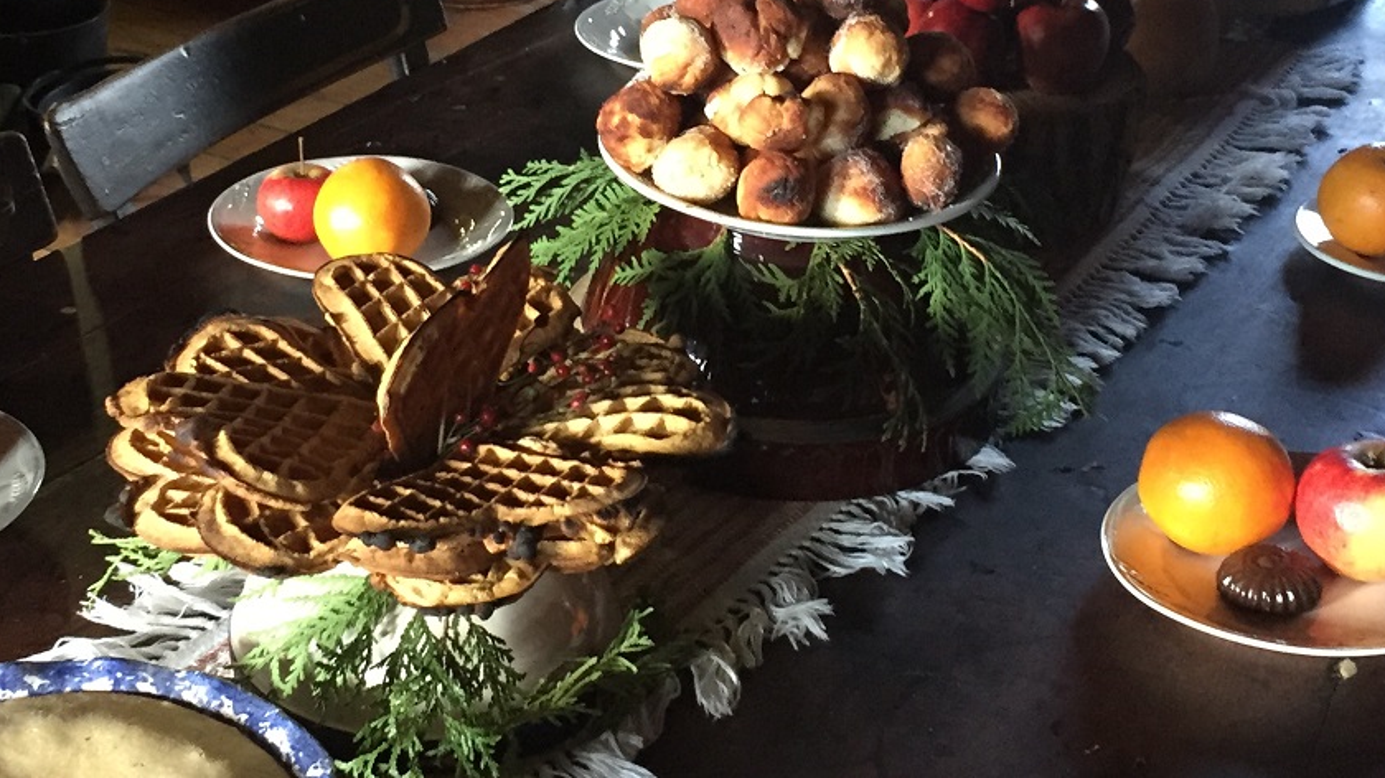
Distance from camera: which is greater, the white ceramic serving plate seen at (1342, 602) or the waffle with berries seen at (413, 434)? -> the white ceramic serving plate
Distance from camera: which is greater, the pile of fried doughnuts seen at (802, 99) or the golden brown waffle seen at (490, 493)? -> the pile of fried doughnuts
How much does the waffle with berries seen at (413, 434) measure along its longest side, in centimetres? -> 26.4cm
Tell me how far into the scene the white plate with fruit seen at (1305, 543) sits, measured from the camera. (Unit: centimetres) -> 142.3cm
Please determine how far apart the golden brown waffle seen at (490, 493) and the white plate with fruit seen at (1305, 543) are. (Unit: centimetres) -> 46.8cm
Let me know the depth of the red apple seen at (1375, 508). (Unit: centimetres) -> 137.4cm
